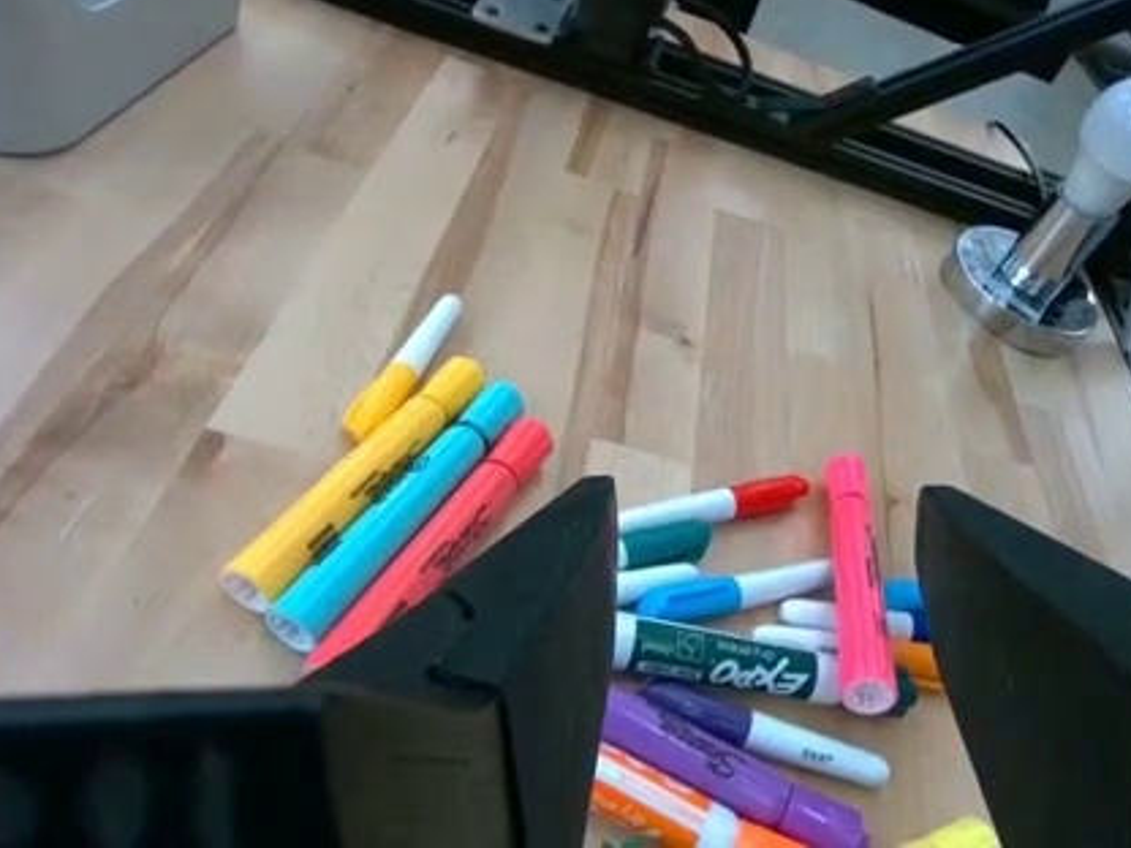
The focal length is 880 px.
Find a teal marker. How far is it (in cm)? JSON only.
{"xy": [330, 585], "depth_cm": 25.7}
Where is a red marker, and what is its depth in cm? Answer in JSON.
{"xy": [765, 496], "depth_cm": 35.1}
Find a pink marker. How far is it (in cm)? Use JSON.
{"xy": [863, 656], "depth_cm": 28.7}
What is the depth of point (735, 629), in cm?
31.2
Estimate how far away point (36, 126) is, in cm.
34.8
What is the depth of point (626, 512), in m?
0.325
